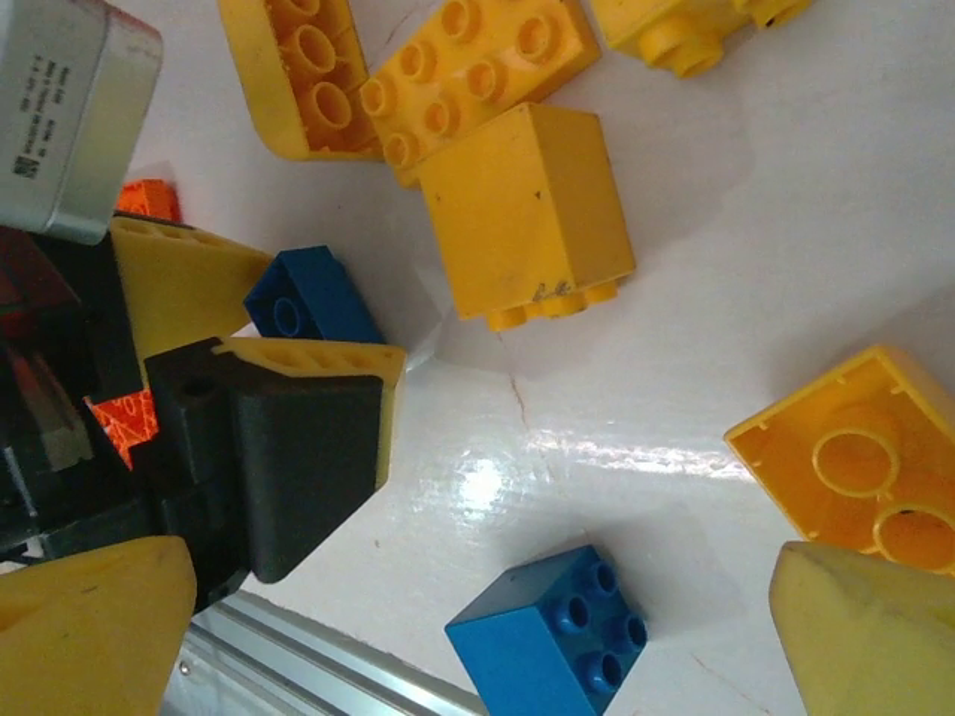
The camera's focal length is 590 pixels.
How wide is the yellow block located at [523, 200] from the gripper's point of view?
1.6 in
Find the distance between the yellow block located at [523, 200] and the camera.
4.6 in
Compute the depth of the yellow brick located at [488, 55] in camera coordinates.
5.4 in
